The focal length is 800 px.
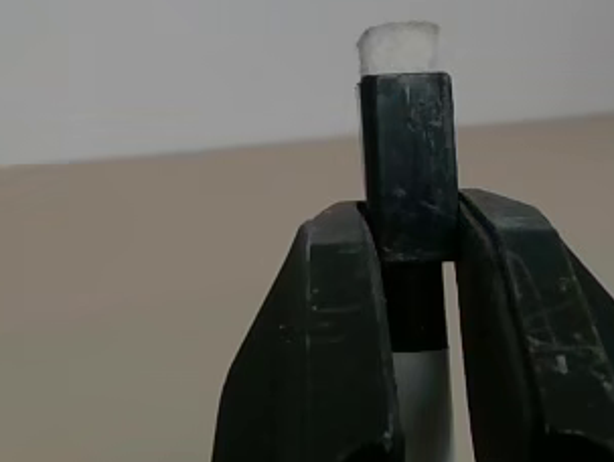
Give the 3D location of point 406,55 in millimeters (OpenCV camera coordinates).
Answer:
(13, -23, 101)

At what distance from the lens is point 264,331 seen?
0.075 metres

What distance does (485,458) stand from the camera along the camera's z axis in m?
0.081

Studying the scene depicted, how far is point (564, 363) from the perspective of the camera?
2.64 inches

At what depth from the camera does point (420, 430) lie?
3.92 inches

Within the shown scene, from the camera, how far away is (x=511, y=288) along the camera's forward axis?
0.075 meters

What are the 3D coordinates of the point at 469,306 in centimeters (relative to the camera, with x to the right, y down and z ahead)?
(1.8, 0.8, 9.1)

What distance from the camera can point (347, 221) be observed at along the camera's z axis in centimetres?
9.2

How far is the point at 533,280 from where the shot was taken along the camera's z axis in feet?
0.247

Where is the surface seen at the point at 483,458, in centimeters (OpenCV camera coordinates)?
(1.8, 2.2, 8.2)

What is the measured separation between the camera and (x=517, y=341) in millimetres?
69

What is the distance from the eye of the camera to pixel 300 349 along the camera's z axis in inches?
2.74
